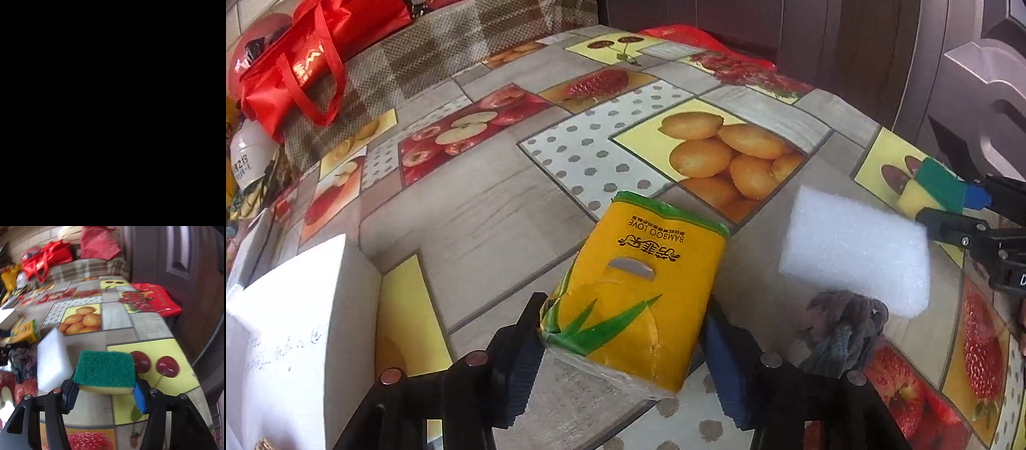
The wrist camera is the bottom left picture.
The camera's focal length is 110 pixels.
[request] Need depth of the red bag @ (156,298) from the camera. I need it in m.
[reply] About 0.500 metres.
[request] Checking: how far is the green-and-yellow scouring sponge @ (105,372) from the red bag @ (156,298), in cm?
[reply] ~56.1 centimetres
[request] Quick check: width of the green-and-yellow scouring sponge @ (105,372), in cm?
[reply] It measures about 6.0 centimetres.
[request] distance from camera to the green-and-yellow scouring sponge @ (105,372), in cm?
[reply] I'd estimate 9.8 centimetres.
